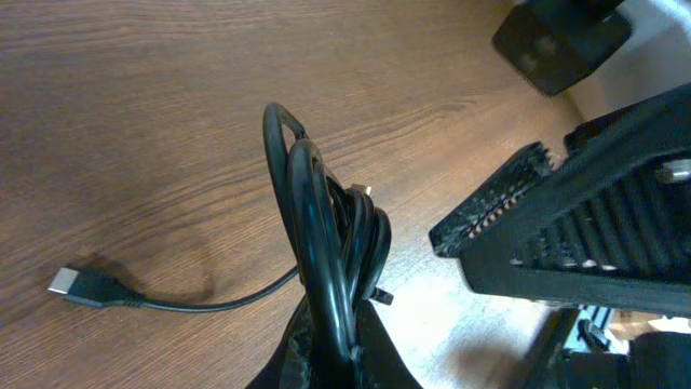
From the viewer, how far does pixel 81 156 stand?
0.811ft

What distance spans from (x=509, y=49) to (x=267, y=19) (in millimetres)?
293

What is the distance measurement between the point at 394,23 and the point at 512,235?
1.568 feet

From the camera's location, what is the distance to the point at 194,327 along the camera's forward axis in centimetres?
24.9

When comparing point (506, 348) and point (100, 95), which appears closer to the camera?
point (100, 95)

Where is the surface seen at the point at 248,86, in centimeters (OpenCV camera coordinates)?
(-9.5, -10.5, 34.0)

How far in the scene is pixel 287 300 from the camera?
29.1 centimetres

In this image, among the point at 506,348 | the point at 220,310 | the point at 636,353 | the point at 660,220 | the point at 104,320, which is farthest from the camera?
the point at 506,348

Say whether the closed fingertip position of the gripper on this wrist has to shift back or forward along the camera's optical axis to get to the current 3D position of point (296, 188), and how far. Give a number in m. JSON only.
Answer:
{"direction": "back", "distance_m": 0.022}

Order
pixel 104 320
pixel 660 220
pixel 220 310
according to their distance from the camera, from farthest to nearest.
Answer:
pixel 220 310
pixel 104 320
pixel 660 220

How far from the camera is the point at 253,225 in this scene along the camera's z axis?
0.974 ft

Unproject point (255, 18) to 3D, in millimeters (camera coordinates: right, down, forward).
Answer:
(-97, -188, 372)

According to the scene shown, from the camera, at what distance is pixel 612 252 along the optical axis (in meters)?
0.102

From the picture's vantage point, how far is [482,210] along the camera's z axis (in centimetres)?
18.3

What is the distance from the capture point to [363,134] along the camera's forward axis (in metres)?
0.400

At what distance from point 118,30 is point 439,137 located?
1.215 feet

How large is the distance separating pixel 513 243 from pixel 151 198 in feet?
0.824

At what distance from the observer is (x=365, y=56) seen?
44.8 cm

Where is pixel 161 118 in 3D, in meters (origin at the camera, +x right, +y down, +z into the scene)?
(-0.152, -0.063, 0.286)

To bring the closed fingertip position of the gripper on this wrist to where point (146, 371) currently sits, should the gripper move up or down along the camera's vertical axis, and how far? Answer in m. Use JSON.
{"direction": "down", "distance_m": 0.081}

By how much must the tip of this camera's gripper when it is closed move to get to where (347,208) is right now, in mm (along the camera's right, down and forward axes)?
(1, -30, 2)

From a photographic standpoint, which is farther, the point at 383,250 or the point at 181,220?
the point at 181,220

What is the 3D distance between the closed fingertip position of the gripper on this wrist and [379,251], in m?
0.021

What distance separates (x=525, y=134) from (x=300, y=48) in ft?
1.386

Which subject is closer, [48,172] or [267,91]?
[48,172]

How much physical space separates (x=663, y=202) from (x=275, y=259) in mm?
254

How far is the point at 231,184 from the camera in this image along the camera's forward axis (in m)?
0.299
